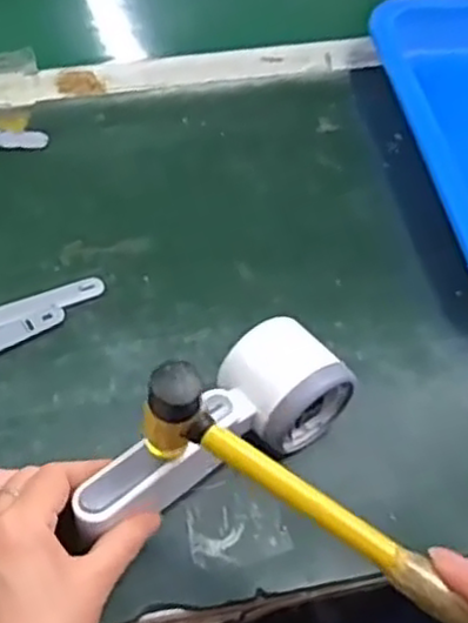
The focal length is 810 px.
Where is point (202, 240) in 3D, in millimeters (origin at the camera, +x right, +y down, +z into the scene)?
(-23, -47, 552)

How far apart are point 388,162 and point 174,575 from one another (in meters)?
0.359

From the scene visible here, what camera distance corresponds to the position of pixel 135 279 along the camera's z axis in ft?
1.726

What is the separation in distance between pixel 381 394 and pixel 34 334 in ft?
0.686

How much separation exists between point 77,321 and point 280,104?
0.264 m

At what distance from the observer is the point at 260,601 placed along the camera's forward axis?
1.323 ft

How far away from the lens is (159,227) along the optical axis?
55.4 centimetres

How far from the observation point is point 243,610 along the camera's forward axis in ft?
1.317

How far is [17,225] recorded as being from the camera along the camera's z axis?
0.540m

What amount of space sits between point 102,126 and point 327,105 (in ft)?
0.581

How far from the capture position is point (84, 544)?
369mm

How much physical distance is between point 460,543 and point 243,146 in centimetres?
32.2

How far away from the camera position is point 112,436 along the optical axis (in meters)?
0.446

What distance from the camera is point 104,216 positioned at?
1.819 ft

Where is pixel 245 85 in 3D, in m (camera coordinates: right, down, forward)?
(0.005, -0.176, 0.662)

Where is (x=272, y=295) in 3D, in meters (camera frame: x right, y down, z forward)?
(0.022, -0.009, 0.529)

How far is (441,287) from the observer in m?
0.549

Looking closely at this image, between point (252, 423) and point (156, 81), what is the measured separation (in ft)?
1.107
